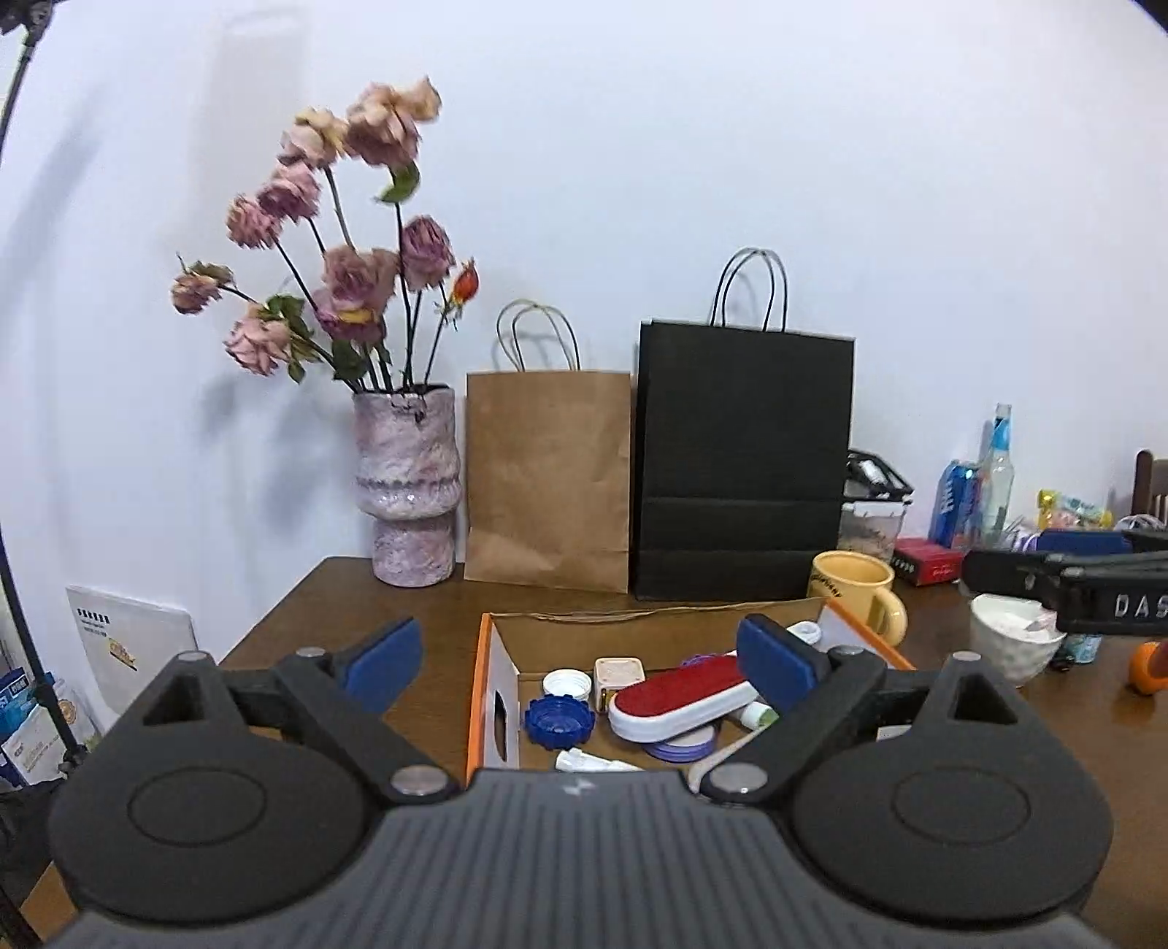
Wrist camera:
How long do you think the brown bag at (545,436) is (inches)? about 13.9 inches
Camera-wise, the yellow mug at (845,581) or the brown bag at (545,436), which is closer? the yellow mug
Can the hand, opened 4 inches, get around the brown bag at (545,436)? no
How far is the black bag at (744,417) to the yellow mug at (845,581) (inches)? about 8.5 inches
